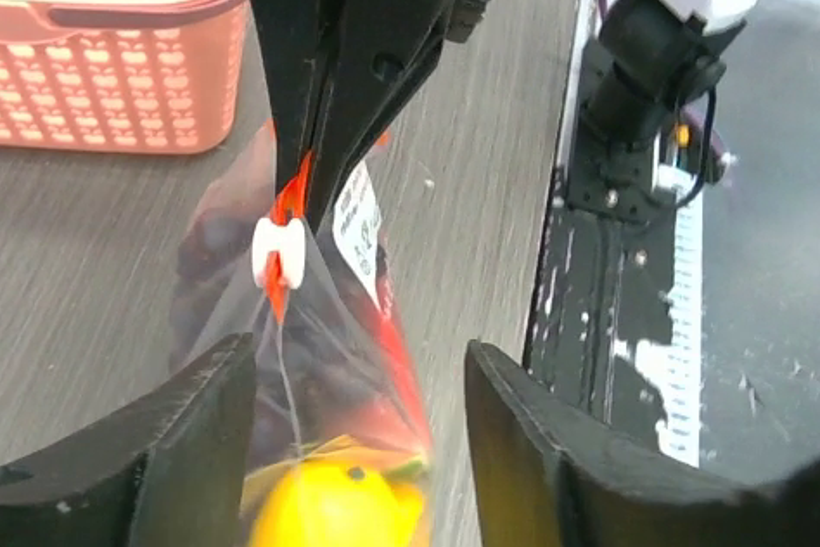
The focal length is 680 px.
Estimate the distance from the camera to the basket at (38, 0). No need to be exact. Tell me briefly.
The basket at (38, 0) is at a depth of 14in.
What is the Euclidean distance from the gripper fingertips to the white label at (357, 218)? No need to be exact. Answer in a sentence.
The Euclidean distance from the gripper fingertips to the white label at (357, 218) is 5in.
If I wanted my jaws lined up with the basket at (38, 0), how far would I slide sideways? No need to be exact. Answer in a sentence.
Seen from the wrist camera, the basket at (38, 0) is offset from the fingertips by 7in left.
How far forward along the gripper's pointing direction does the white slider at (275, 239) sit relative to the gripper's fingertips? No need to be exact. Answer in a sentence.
The white slider at (275, 239) lies ahead of the gripper tips, along the gripper axis, by 2in.
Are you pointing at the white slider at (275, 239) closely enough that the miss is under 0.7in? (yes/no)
no
